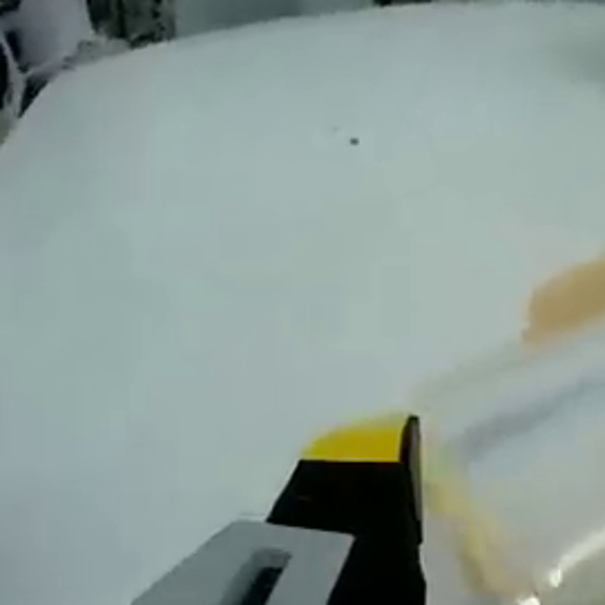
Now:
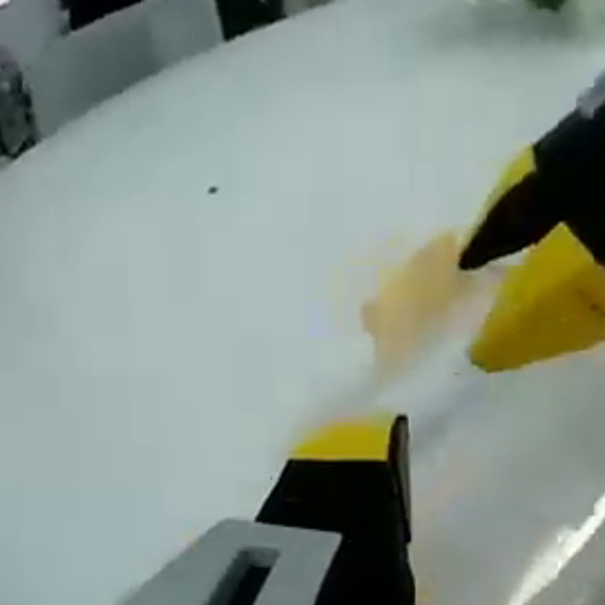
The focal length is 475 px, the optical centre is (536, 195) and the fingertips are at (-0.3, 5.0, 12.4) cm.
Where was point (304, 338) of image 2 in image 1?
[413, 315]
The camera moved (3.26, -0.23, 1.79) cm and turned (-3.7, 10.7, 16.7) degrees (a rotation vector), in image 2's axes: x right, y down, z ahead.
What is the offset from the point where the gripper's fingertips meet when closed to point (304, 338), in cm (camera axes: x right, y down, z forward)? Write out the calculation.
In image 1: (413, 315)
Lens distortion: too large to triangulate
Estimated depth ≈ 25.5 cm
Right of the camera ≈ -14.1 cm
Down from the camera ≈ 8.7 cm
From the fingertips = (right, down, depth) - fingertips = (-14.1, 8.7, 25.5) - (-0.3, 5.0, 12.4) = (-13.8, 3.7, 13.1) cm
Between the fingers? no
